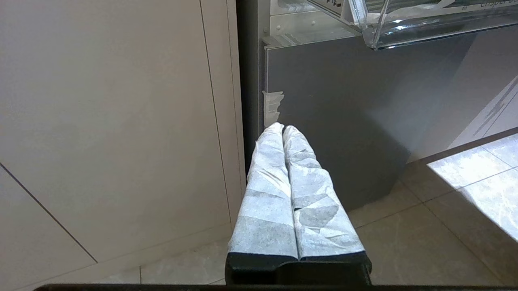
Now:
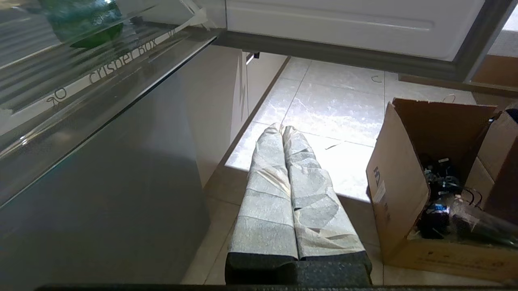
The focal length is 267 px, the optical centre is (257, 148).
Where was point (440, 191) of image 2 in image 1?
out of view
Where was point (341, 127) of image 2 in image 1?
hidden
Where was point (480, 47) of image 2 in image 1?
out of view
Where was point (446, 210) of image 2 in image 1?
out of view
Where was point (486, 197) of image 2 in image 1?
out of view
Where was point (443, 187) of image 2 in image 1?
out of view
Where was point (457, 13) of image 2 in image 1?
out of view
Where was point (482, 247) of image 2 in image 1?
out of view
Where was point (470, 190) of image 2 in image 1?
out of view
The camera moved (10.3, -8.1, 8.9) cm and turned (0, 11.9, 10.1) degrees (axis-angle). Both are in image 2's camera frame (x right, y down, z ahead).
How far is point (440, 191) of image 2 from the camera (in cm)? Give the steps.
Same point in image 1: out of view, so can't triangulate
Depth ≈ 114.2 cm
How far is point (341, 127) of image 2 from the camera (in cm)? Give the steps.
Same point in image 1: hidden, so can't triangulate
Depth ≈ 163.8 cm
